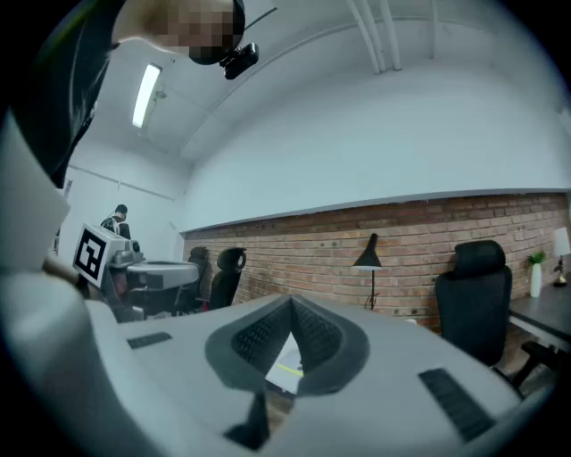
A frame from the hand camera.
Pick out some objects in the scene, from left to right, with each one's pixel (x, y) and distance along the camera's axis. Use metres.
- black office chair: [231, 261], 0.876 m
- black desk lamp: [368, 260], 0.537 m

